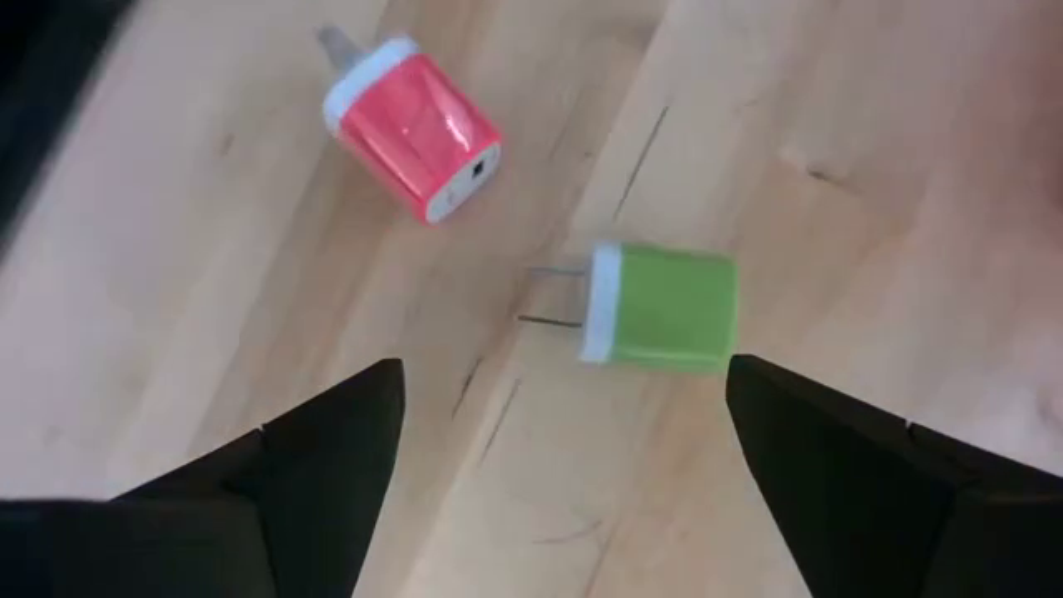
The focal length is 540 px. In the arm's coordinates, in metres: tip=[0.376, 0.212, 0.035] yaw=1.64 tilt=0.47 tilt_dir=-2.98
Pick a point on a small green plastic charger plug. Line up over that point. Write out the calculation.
Small green plastic charger plug: pixel (658, 306)
Where the gripper would land: (573, 376)
Error right in the image ≈ 0.019 m
Error up in the image ≈ 0.017 m
Image right, in the arm's axes = (cos(yaw), sin(yaw)) = (cos(1.64), sin(1.64)) = (-0.069, 0.998)
Image up, in the arm's axes = (-sin(yaw), cos(yaw)) = (-0.998, -0.069)
Move = error right × image right + error up × image up = 0.019 × (-0.069, 0.998) + 0.017 × (-0.998, -0.069) = (-0.018, 0.018) m
New position = tip + move = (0.376, 0.212) + (-0.018, 0.018) = (0.358, 0.230) m
Distance to move = √((-0.018)² + 0.018²) = 0.025 m
Already lined up (within 0.02 m)? 0.025 ≥ 0.02, so no
